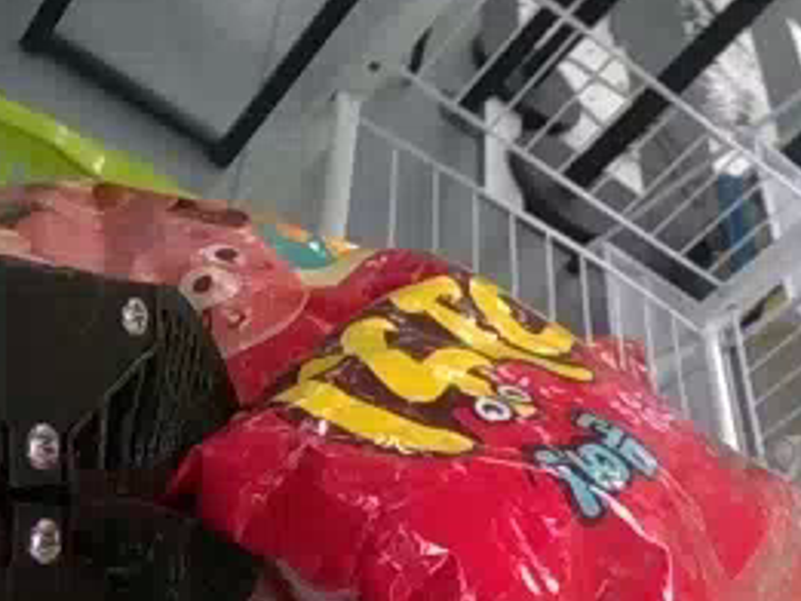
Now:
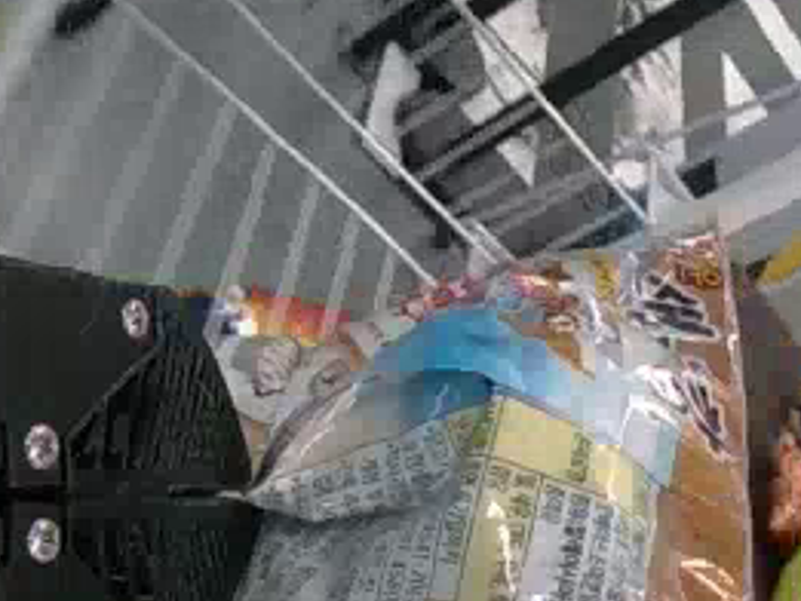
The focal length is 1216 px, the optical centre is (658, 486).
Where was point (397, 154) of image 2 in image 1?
[519, 203]
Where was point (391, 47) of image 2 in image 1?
[490, 103]
